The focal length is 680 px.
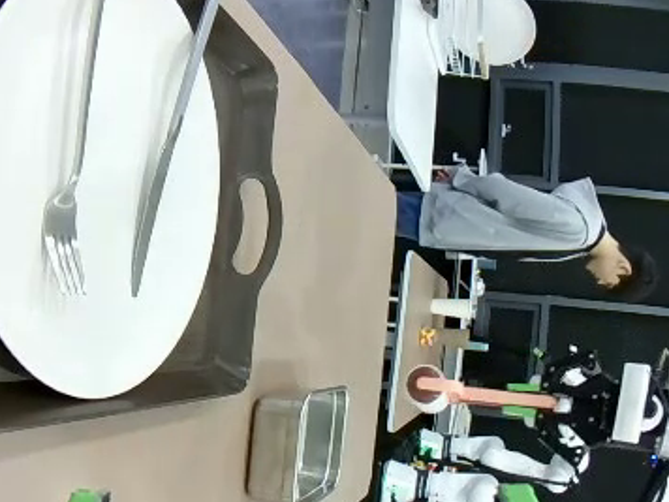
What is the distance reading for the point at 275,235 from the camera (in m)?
0.607

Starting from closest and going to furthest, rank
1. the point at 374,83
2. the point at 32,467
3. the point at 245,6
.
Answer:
1. the point at 32,467
2. the point at 245,6
3. the point at 374,83

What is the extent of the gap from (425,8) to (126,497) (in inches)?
55.24

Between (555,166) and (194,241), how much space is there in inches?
170.49

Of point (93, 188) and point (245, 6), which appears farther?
point (245, 6)

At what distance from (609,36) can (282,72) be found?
4.496 meters

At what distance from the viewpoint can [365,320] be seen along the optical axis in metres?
1.112

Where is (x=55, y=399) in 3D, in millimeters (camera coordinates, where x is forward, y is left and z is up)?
(342, 151, -79)

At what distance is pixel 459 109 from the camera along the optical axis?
4735 mm

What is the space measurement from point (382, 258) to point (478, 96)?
12.411ft

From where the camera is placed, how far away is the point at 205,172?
483mm

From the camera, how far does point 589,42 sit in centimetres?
451.2

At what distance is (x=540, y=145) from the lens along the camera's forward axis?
4.511 metres

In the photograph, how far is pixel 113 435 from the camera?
424mm

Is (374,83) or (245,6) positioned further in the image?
(374,83)

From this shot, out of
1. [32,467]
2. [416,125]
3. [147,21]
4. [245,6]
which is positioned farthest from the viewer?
[416,125]

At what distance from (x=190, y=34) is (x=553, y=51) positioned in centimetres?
464.5

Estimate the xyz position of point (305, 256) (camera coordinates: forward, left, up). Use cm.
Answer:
(79.0, 3.3, -0.6)

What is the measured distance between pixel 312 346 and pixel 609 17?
454.0 cm

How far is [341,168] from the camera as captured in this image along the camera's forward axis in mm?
920

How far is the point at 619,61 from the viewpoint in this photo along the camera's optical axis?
442.5 cm

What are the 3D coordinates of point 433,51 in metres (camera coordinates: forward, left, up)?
(1.722, -0.259, 0.520)

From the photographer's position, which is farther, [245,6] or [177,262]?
[245,6]
